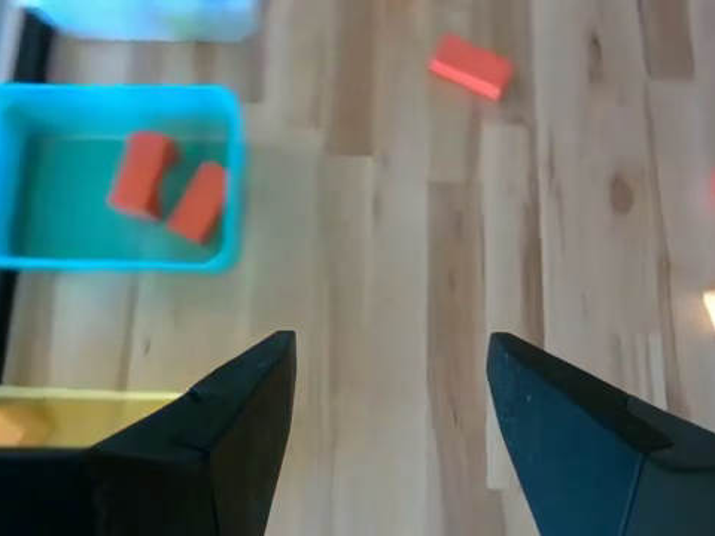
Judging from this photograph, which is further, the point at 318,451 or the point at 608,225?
the point at 608,225

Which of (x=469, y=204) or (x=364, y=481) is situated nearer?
(x=364, y=481)

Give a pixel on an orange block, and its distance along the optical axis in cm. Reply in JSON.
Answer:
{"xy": [11, 425], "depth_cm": 32.0}

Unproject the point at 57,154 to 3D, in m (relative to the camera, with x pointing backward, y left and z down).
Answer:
(-0.387, 0.243, -0.092)

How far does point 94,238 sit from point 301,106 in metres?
0.195

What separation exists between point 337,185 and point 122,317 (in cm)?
19.3

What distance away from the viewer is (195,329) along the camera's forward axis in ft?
1.189

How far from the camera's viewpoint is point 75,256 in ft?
1.220

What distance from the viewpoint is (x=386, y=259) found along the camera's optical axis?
0.372 metres

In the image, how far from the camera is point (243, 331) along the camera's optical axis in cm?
36.2

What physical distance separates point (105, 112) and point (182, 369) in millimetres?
200

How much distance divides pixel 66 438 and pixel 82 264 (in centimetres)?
13.5

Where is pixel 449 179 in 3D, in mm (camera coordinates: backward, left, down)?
(-383, -72, -70)

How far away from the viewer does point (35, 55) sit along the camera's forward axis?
0.396 metres

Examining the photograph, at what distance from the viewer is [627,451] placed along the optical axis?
62mm

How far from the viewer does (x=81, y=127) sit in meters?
0.379

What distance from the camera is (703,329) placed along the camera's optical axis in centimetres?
36.0

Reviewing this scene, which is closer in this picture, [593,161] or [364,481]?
[364,481]
